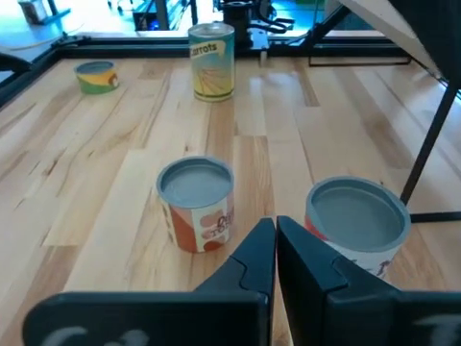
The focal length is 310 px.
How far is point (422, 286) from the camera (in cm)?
24.7
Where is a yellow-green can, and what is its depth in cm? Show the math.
Position in the image: (210, 35)
Edge pixels: (211, 23), (211, 101)
Span in pixels = 101 - 23 = 78 px
Actual span ≈ 11.1 cm
Depth = focal length · actual span / span in pixels = 310 · 11.1 / 78 = 44.1 cm
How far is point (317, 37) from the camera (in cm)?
62.2
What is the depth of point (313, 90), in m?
0.518
